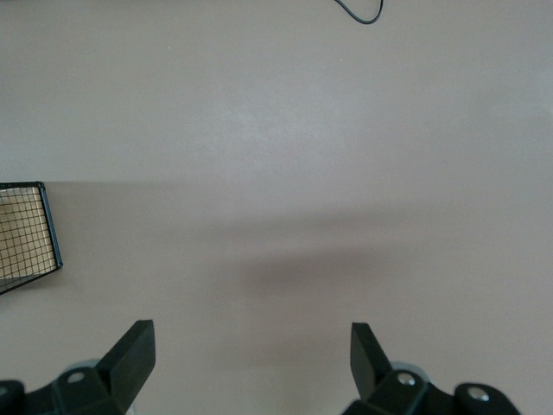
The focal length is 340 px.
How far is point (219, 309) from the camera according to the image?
0.596 metres

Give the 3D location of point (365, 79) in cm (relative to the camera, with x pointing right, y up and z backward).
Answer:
(14.2, 20.9, -54.0)

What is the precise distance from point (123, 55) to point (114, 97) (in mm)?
69

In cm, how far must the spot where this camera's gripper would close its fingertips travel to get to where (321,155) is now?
42.9

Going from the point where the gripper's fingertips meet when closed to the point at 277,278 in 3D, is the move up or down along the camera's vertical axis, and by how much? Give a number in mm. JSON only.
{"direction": "down", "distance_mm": 63}

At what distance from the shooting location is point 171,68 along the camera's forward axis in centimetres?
54.6

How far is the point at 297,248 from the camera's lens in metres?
0.578

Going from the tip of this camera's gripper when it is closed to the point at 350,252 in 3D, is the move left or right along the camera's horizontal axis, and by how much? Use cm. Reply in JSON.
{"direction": "right", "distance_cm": 13.4}

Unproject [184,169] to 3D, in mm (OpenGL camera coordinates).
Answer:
(-160, 67, -566)

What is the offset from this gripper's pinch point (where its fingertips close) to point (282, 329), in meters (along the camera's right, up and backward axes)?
(0.017, -0.157, -0.434)

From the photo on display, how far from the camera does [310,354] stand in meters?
0.603

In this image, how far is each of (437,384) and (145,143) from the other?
67.3 centimetres

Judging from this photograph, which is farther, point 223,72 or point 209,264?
point 209,264

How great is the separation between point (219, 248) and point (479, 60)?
52.7cm

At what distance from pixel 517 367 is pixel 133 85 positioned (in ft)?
2.731

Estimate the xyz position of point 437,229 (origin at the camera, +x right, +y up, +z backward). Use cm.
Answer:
(27.1, -3.5, -56.8)

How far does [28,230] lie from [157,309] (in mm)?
253

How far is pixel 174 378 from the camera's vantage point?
61.6 cm

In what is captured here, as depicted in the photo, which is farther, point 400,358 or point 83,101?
point 400,358

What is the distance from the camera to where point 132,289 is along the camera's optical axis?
0.596 m

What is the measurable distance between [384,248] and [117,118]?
50.4 cm

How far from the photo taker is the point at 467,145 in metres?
0.549

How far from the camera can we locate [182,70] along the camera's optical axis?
546mm

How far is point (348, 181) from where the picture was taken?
562 millimetres

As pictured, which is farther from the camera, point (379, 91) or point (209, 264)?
point (209, 264)
